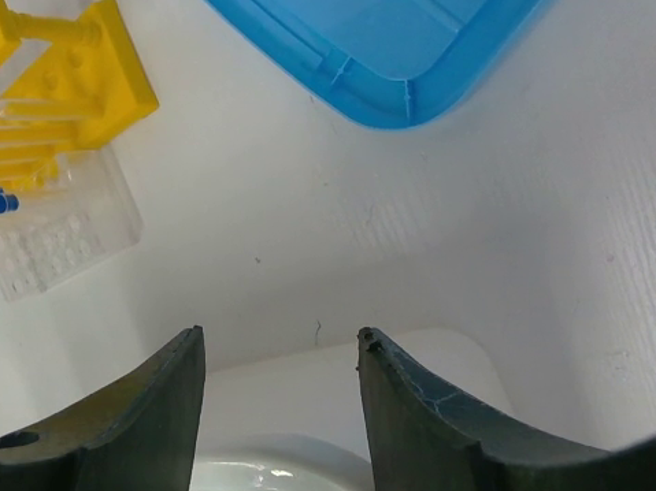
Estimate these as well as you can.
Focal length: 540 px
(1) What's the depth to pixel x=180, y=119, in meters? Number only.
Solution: 0.347
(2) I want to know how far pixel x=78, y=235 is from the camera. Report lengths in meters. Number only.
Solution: 0.402
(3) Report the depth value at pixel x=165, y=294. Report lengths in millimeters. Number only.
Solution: 383
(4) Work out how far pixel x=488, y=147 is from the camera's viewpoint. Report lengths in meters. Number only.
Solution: 0.269
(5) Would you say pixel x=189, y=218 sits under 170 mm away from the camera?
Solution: no
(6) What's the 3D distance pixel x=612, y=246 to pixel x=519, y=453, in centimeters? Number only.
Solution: 21.7
